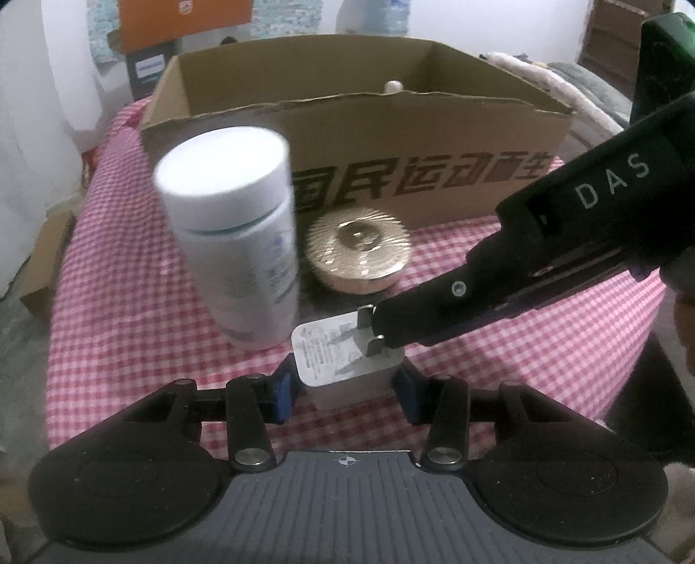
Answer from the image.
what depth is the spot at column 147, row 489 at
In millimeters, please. 44 mm
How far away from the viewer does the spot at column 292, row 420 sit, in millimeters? 153 mm
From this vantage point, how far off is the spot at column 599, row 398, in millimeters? 162 mm
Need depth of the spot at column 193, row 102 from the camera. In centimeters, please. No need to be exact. 27 cm
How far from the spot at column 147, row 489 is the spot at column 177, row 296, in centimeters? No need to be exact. 17 cm
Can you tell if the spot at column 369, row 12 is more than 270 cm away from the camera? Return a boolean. false
